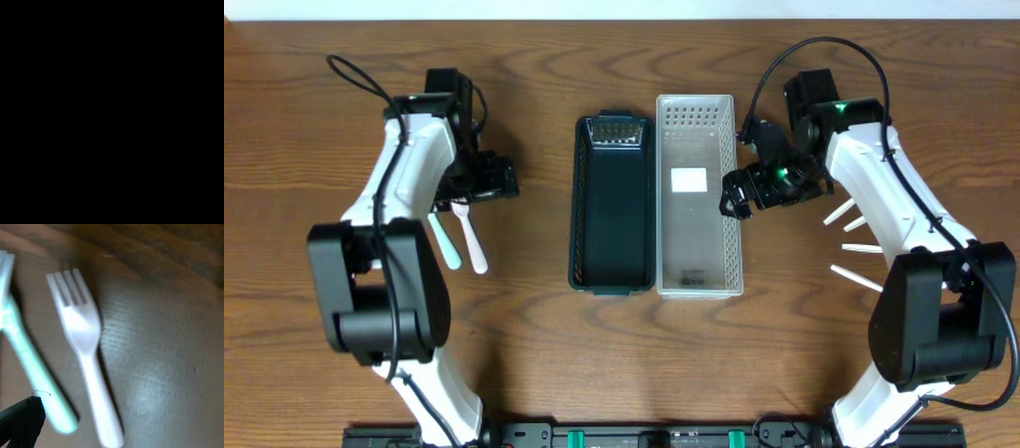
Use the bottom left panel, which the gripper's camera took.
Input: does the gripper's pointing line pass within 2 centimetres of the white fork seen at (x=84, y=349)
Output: No
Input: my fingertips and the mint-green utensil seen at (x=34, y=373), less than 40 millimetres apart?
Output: No
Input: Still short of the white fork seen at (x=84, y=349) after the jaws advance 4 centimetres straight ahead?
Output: Yes
